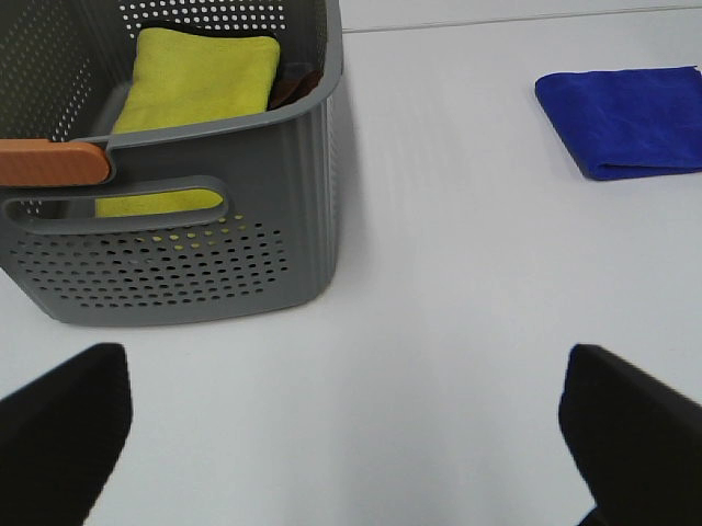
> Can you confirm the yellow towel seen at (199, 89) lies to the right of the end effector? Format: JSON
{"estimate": false}
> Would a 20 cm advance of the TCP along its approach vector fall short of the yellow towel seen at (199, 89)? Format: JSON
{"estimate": true}
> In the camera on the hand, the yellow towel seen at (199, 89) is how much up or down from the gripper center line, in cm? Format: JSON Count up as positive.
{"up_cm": 2.4}
